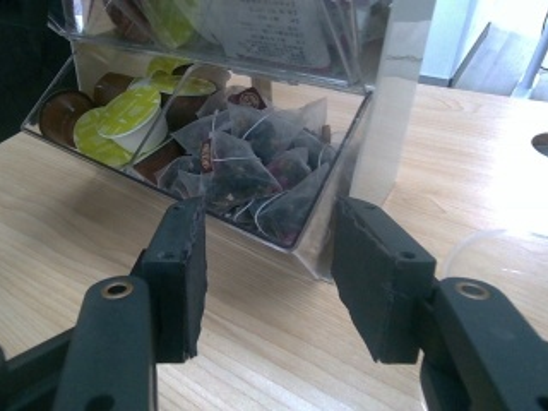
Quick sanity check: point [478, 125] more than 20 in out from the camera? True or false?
false
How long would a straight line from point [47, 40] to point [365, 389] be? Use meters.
1.198
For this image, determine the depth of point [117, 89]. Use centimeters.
31.1
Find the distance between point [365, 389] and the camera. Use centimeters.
20.7
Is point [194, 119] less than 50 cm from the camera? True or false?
true
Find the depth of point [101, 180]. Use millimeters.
356
